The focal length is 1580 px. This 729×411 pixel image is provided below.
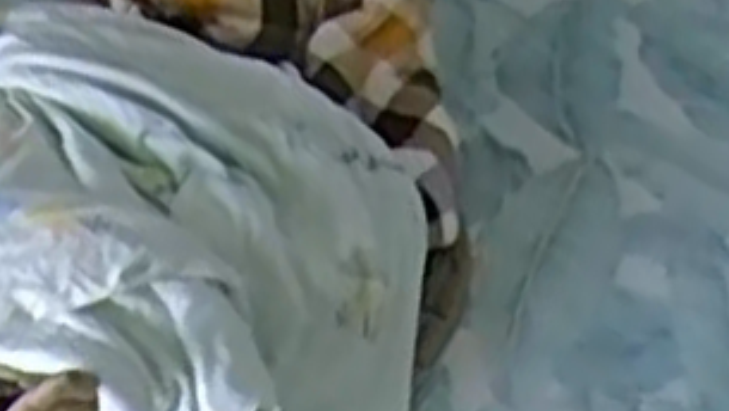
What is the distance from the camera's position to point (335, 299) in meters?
1.437

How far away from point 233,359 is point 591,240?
0.513 m

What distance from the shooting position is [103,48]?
151.1 cm

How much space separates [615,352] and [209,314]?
17.93 inches

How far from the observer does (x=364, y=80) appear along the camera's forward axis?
167.3cm

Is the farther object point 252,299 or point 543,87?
point 543,87

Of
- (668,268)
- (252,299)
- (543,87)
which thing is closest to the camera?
(252,299)

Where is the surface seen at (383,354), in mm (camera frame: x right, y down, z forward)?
(17, 137, 1453)

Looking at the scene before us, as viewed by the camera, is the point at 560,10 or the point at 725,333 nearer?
the point at 725,333

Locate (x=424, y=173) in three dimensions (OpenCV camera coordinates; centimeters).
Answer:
(5.9, -3.2, 156.7)

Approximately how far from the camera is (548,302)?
5.257ft

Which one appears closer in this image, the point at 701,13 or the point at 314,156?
the point at 314,156

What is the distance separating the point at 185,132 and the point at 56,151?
11.3 cm

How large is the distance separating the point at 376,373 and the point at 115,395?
0.878 feet

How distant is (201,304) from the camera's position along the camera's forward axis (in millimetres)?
1318

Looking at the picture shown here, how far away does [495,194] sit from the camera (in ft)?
5.750

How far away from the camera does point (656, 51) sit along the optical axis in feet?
6.474

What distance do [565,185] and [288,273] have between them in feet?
1.395

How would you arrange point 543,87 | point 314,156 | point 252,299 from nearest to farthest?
point 252,299 → point 314,156 → point 543,87

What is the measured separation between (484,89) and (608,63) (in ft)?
0.534

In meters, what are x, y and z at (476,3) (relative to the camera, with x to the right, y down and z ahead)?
(0.141, -0.253, 1.989)

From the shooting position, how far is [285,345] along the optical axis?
1.398 m

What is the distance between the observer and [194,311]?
1316mm
